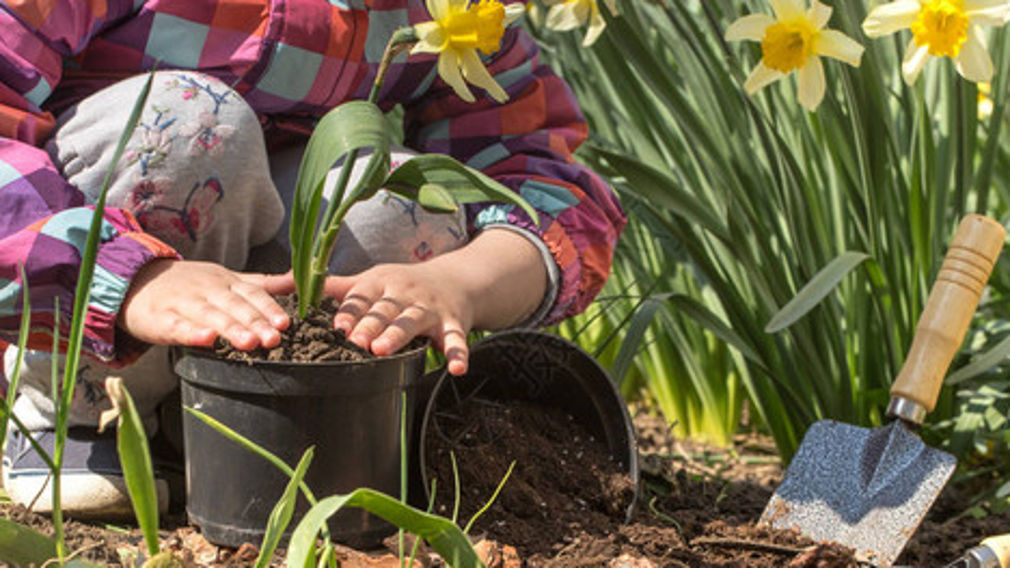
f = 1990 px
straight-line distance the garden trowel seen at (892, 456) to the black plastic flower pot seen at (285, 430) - 0.50m
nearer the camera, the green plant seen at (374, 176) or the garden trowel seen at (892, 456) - the green plant
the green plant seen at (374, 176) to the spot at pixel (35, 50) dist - 0.30m
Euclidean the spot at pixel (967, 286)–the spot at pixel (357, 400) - 0.51m
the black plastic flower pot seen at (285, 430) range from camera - 1.27m
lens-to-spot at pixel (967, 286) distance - 1.52m
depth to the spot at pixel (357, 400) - 1.29m
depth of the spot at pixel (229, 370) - 1.26m
